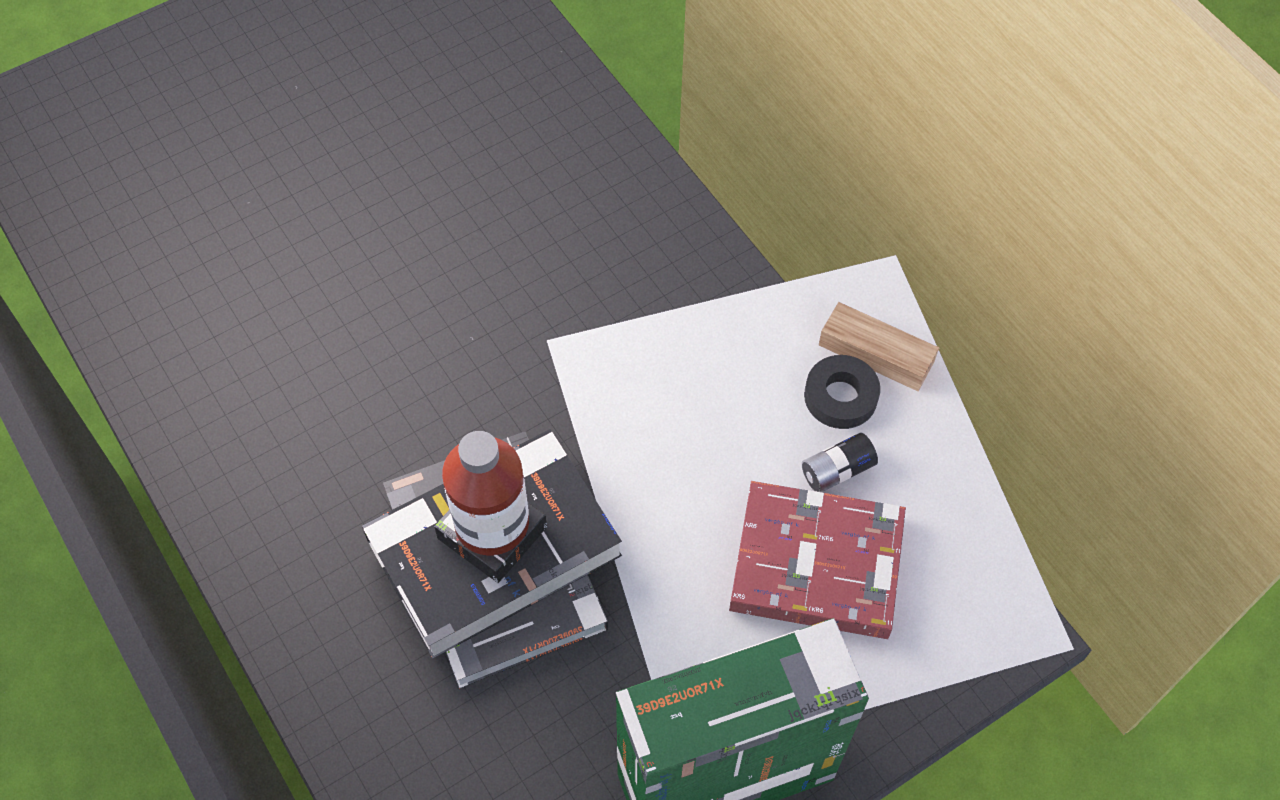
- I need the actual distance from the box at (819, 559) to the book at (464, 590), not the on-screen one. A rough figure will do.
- About 0.3 metres
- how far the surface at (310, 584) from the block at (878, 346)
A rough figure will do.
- About 0.6 metres
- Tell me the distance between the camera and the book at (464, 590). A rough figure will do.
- About 1.3 metres
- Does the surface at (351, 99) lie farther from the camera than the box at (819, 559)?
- Yes
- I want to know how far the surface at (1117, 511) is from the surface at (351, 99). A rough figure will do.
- About 1.0 metres
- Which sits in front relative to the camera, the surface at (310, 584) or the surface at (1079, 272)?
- The surface at (310, 584)
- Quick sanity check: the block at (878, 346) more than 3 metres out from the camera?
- No
